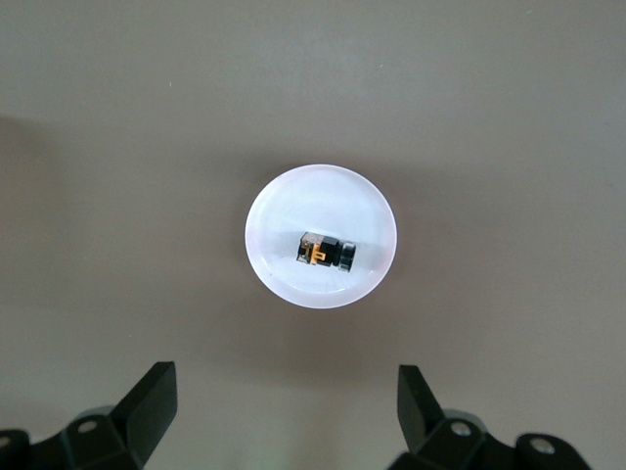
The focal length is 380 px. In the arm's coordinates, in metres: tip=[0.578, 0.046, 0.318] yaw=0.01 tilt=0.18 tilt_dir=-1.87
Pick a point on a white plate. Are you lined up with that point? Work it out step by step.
White plate: at (325, 200)
Where the gripper would land: (317, 213)
Error right in the picture ≈ 0.010 m
Error up in the picture ≈ 0.016 m
Picture right, in the arm's axes = (cos(yaw), sin(yaw)) = (cos(0.01), sin(0.01)) = (1.000, 0.010)
Picture up, in the arm's axes = (-sin(yaw), cos(yaw)) = (-0.010, 1.000)
Move = error right × picture right + error up × picture up = 0.010 × (1.000, 0.010) + 0.016 × (-0.010, 1.000) = (0.010, 0.016) m
Goal = tip + move = (0.578, 0.046) + (0.010, 0.016) = (0.588, 0.062) m
Length of the move = √(0.010² + 0.016²) = 0.019 m
Lined up (within 0.02 m)? 0.019 < 0.02, so yes
